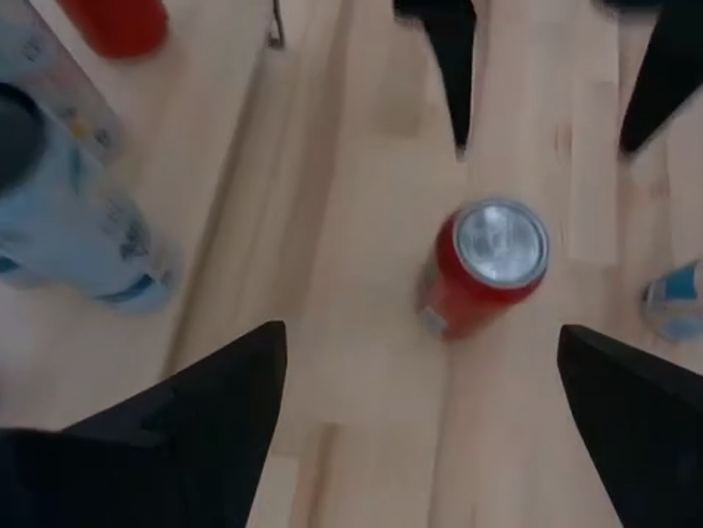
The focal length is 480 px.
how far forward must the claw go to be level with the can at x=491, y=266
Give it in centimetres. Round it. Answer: roughly 14 cm
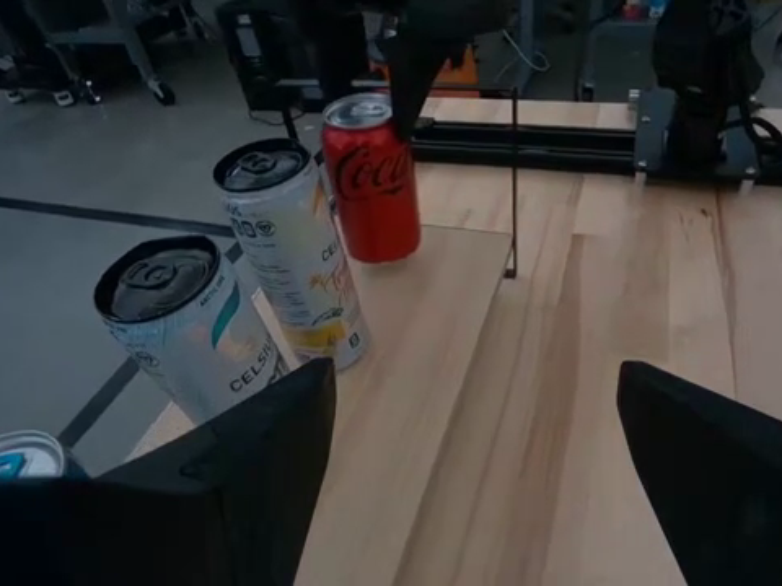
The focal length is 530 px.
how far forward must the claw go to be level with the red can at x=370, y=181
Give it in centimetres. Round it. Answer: roughly 28 cm
